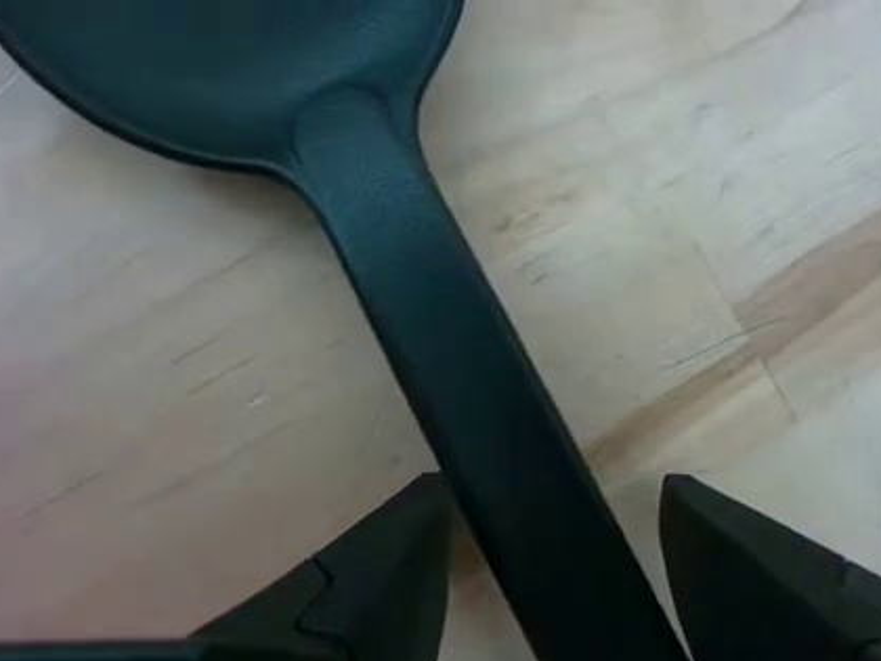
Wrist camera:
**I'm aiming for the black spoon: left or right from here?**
left

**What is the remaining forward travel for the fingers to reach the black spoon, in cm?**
0.6

